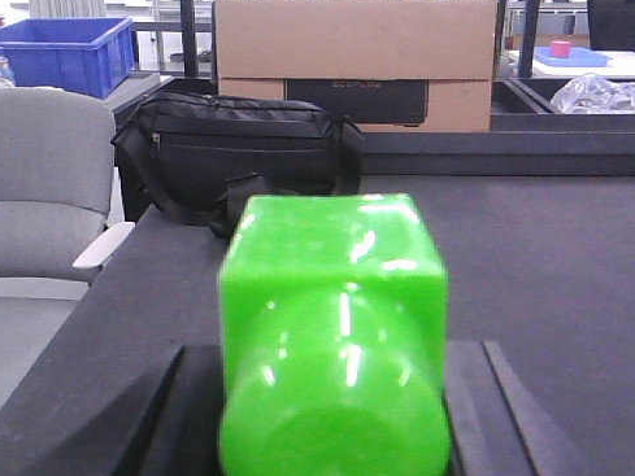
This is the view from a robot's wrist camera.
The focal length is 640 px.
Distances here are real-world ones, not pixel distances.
- Work out how far the spot at (349, 92) is from the spot at (220, 448). Tell me briefly.
- About 98 cm, straight-line.
- what is distance of the glossy green block at (334, 310) to the camera
Tell me briefly.
- The depth is 8 cm.
- Does the photo show a grey chair?
- yes
- Find a blue bin. Give the pixel, then the depth in centimetres.
- (52, 49), 152 cm
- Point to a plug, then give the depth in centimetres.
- I don't see the plug anywhere in the frame.
